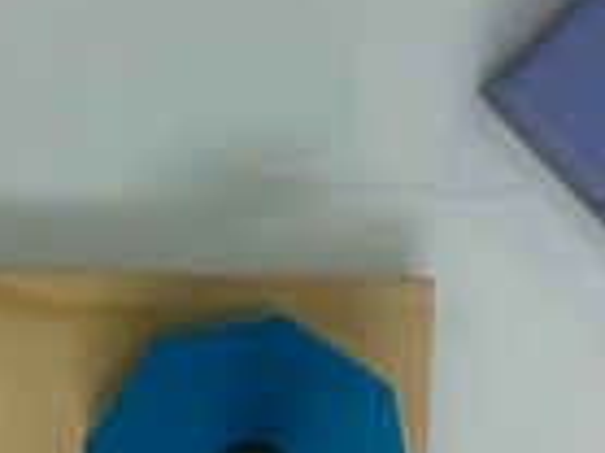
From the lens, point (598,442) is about 35.3 cm away.
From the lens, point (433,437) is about 34.7 cm away.
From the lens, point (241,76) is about 33.7 cm away.
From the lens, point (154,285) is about 31.7 cm away.
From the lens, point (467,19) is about 34.4 cm away.
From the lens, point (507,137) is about 34.6 cm away.
